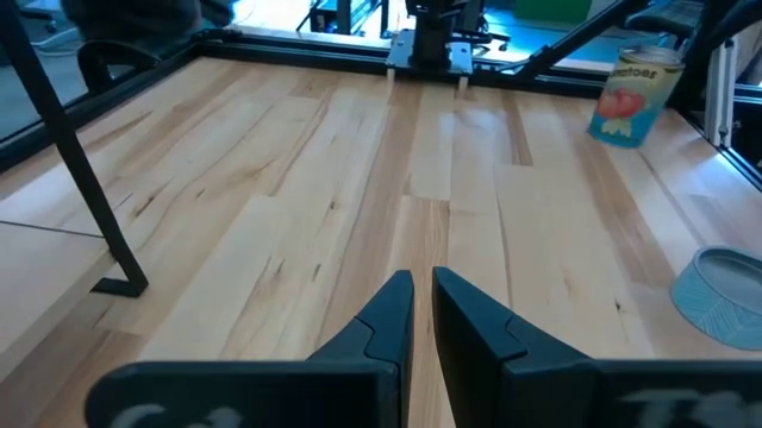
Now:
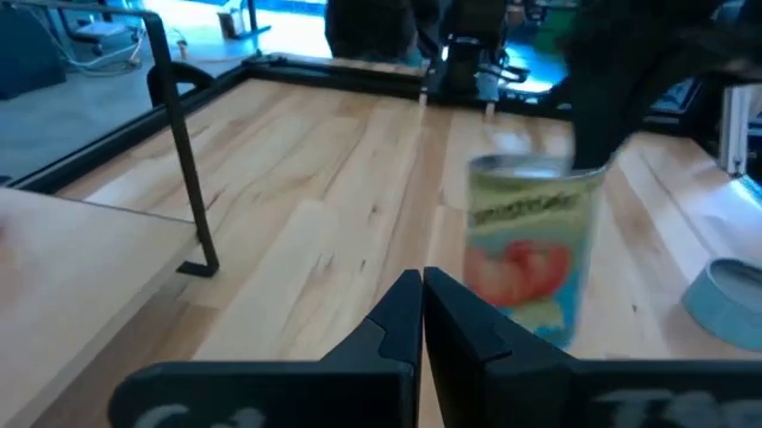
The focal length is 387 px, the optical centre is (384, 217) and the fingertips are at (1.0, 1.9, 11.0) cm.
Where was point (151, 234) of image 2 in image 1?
[58, 251]
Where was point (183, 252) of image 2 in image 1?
[94, 273]
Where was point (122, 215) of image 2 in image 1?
[26, 230]
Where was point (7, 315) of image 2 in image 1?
out of view
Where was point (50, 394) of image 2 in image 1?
out of view
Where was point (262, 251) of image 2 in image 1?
[200, 260]
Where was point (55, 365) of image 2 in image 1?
out of view
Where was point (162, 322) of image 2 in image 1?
[72, 358]
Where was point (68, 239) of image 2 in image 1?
out of view
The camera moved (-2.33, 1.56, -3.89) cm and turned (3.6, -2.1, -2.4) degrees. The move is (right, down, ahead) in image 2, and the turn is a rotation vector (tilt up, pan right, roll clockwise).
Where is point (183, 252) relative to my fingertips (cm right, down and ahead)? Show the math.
Match in image 1: (94, 273)
Lens distortion: small
Corrected for the turn = (94, 273) rotated by (-3.6, 2.1, 2.4) degrees = (110, 284)
Shift in x = 110 - 183 = -73 px
Pixels from centre = 110 - 384 = -274 px
Depth = (focal length * move right - pixels from centre * move ahead) / shift = (387 * (-2.33) - (-274) * (-3.89)) / (-73) = (-901.71 - 1065.86) / (-73) = -1967.57 / (-73) = 27.0 cm
Right of the camera = (x - centre x) * depth / focal length = (183 - 384) * 27.0 / 387 = -14.0 cm
Down from the camera = (y - centre y) * depth / focal length = (252 - 217) * 27.0 / 387 = 2.4 cm
From the fingertips = (right, down, depth) - fingertips = (-14.0, 2.4, 27.0) - (1.0, 1.9, 11.0) = (-15.0, 0.5, 16.0) cm
Would the fingertips close on that exact spot? no
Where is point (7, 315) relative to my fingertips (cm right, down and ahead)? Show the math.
Match in image 1: out of view, so can't triangulate
Estimated depth ~ 20.7 cm
Right of the camera ~ -20.4 cm
Down from the camera ~ 5.3 cm
From the fingertips = (right, down, depth) - fingertips = (-20.4, 5.3, 20.7) - (1.0, 1.9, 11.0) = (-21.4, 3.4, 9.7) cm
Would the fingertips close on that exact spot? no
